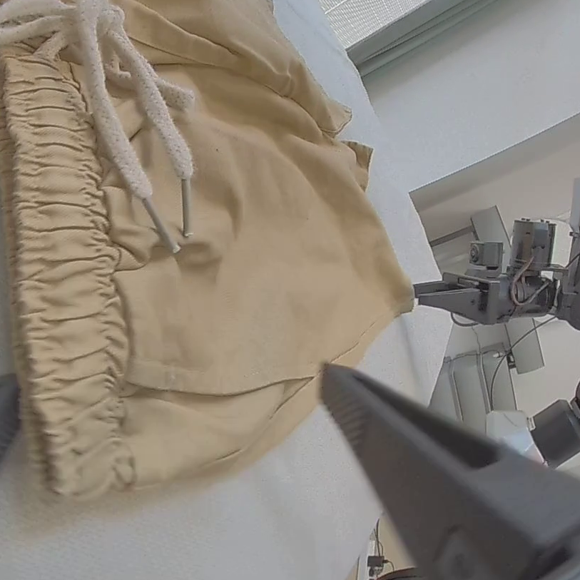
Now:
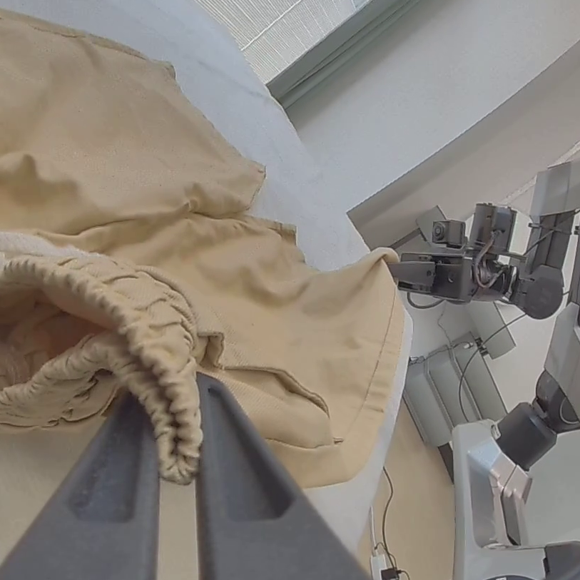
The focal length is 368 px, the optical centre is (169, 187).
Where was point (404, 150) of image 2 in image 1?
[470, 144]
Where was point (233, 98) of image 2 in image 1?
[318, 48]
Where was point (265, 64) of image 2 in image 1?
[344, 30]
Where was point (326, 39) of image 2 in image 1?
[407, 16]
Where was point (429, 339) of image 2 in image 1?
[461, 344]
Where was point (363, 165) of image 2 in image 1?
[426, 152]
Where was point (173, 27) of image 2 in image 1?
out of view
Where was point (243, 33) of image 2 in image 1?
out of view
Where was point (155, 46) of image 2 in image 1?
out of view
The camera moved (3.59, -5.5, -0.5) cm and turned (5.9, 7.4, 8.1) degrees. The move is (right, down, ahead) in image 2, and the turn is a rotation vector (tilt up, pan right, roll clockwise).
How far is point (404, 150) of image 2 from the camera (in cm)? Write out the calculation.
Same point in image 1: (470, 144)
Lens distortion: too large to triangulate
Estimated depth ≈ 180.2 cm
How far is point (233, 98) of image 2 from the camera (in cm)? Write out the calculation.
Same point in image 1: (318, 48)
Lens distortion: too large to triangulate
Estimated depth ≈ 79.1 cm
